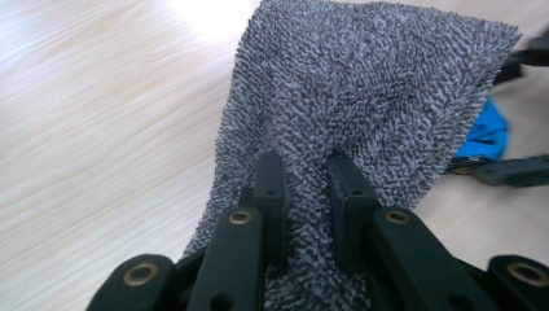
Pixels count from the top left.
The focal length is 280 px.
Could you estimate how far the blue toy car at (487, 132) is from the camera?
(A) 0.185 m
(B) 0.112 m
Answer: A
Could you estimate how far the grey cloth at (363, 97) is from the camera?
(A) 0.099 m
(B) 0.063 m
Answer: A
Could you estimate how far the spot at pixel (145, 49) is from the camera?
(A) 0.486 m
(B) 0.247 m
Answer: B
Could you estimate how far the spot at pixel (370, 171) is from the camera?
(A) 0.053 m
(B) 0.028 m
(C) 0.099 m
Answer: C
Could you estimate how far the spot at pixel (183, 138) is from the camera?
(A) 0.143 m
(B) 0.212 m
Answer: B
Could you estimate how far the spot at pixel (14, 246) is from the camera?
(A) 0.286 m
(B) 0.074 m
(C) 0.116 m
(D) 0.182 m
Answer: D
